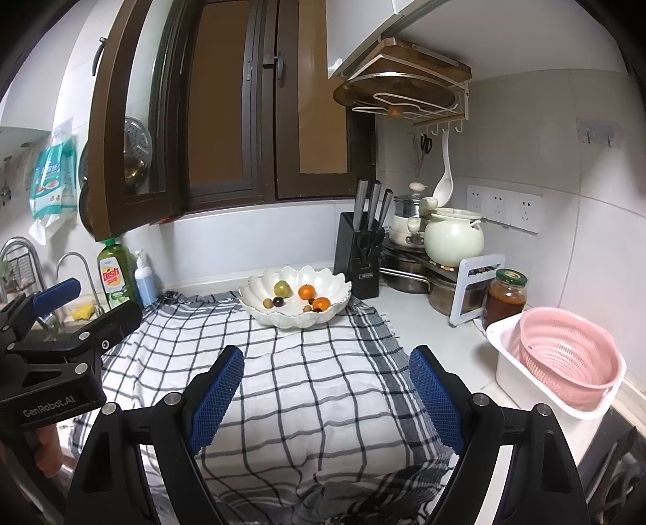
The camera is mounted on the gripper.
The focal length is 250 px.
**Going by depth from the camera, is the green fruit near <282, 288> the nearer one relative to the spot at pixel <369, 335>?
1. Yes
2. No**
2.

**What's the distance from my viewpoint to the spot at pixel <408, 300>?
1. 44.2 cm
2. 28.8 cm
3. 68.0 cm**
3.

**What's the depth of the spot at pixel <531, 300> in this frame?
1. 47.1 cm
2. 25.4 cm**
1.

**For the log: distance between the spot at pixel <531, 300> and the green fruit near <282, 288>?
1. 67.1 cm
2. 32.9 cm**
1.

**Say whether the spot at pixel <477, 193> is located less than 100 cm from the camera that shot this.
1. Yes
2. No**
1.

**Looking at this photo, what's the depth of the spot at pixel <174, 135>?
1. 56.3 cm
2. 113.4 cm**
1.

